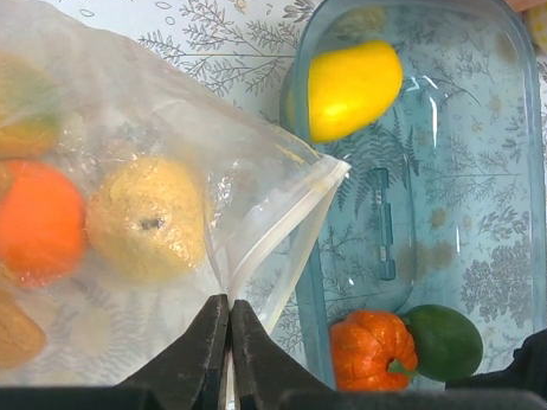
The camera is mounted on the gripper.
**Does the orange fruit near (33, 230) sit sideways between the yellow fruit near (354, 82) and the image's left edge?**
Yes

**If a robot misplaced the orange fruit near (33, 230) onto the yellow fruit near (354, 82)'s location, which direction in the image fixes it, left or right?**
Left

